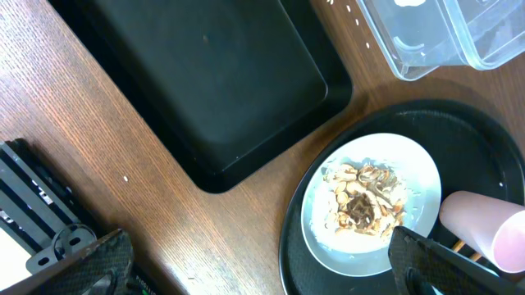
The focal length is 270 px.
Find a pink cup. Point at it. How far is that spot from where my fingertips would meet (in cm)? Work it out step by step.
Where the fingertips would meet: pixel (260, 242), depth ≈ 9.5 cm
Pink cup: pixel (481, 218), depth ≈ 30.6 cm
Ahead = object depth − fingertip depth = 30.6 − 9.5 = 21.1 cm
Right of the fingertips ≈ 25.4 cm
Down from the fingertips ≈ 4.8 cm
Straight-line distance = √(ahead² + right² + down²) = √(21.1² + 25.4² + 4.8²) = 33.4 cm
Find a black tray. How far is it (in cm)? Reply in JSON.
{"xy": [225, 69], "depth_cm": 28.2}
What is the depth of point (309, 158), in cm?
32.1
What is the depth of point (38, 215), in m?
0.258
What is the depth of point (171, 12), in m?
0.262
